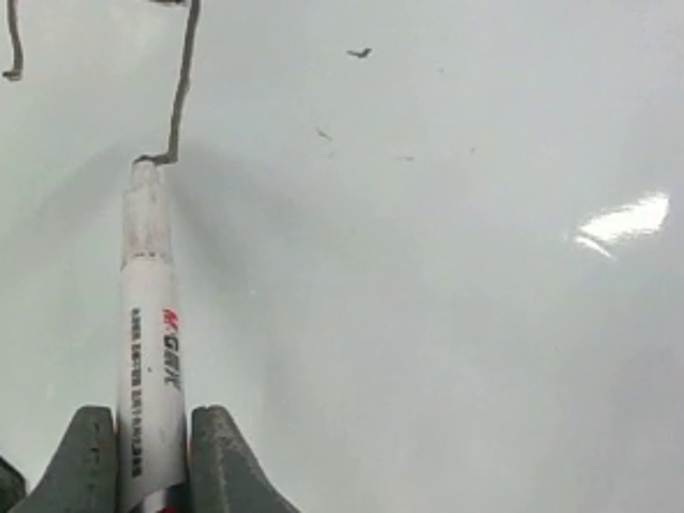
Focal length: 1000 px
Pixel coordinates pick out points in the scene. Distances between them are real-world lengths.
The distance separating the spot at pixel (606,102) and the spot at pixel (597,320) is roughly 43 mm.
In the real scene, the spot at pixel (648,165) and the spot at pixel (659,276) are separated by 22 mm, point to point.
The camera is separated from the spot at pixel (574,301) by 197 mm.
The spot at pixel (248,414) and the spot at pixel (357,114) differ in depth, and the closer of them is the spot at pixel (357,114).
In this image, the depth of the spot at pixel (659,276) is roughly 193 mm.
The estimated depth of the spot at pixel (648,165) from the camera is 183 mm.
The vector from the spot at pixel (357,114) to the spot at pixel (574,301) has a length of 55 mm.
The spot at pixel (606,102) sits 178 mm from the camera.
